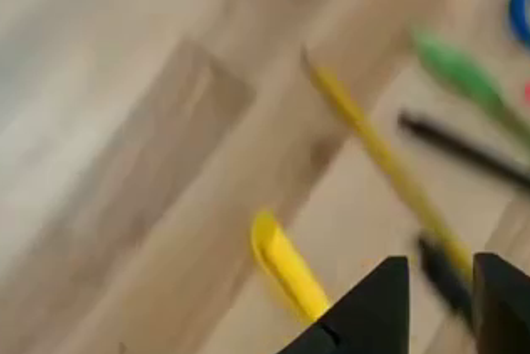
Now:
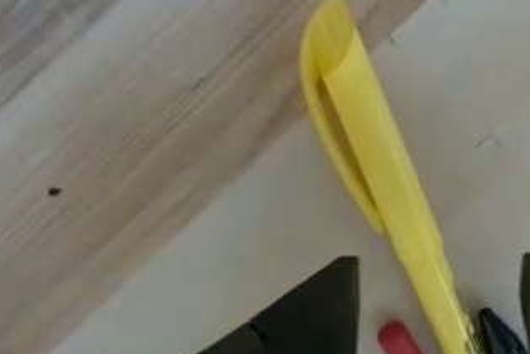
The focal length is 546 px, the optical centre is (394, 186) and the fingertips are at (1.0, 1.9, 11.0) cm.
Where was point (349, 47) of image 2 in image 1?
[274, 233]
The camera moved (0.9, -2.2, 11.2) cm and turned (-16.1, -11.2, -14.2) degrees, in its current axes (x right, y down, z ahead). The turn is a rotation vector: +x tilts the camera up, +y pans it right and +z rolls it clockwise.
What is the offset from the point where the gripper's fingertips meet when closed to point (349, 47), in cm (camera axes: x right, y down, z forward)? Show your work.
Match in image 1: (274, 233)
Lens distortion: small
Corrected for the turn = (274, 233) rotated by (16.1, 11.2, 14.2) degrees = (392, 62)
Parallax in x = 392 - 349 = 43 px
Pixels from centre = 392 - 394 = -2 px
Depth = (focal length * move right - pixels from centre * move ahead) / parallax = (546 * 0.9 - (-2) * 11.2) / 43 = (491.4 - (-22.4)) / 43 = 513.8 / 43 = 11.9 cm
Right of the camera = (x - centre x) * depth / focal length = (349 - 394) * 11.9 / 546 = -1.0 cm
Down from the camera = (y - centre y) * depth / focal length = (47 - 186) * 11.9 / 546 = -3.0 cm
Offset = (right, down, depth) - fingertips = (-1.0, -3.0, 11.9) - (1.0, 1.9, 11.0) = (-2.0, -4.9, 0.9) cm
Is that point where the fingertips would close? no
